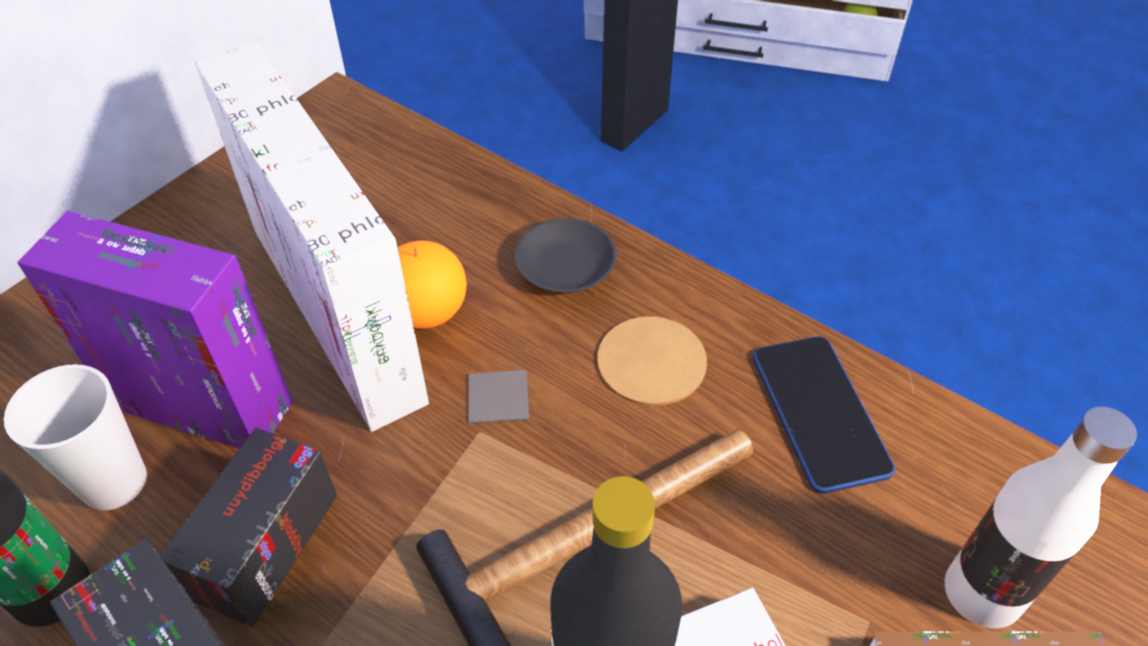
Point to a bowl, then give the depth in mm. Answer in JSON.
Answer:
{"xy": [565, 255], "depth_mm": 980}

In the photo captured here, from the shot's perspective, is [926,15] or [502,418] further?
[926,15]

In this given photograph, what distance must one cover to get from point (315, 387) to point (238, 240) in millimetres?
217

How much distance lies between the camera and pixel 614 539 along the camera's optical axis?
1.522ft

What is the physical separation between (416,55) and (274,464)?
1.840 meters

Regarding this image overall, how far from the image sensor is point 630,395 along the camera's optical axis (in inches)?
34.22

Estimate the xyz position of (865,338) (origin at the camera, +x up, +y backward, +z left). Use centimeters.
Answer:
(-3.0, -183.0, -55.2)

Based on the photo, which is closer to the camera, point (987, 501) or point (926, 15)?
point (987, 501)

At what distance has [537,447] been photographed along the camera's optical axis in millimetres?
839

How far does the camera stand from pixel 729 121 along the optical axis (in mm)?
2240

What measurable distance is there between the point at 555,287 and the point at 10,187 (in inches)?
20.55

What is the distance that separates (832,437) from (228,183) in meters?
0.688

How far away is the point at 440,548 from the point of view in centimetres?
74.9

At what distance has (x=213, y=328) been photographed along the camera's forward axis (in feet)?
2.359

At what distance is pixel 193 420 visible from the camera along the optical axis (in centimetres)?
82.5

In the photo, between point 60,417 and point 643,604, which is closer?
point 643,604

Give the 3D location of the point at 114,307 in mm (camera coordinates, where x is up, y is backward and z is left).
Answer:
(12, -719, 343)

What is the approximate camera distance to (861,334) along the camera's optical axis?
183.7 centimetres
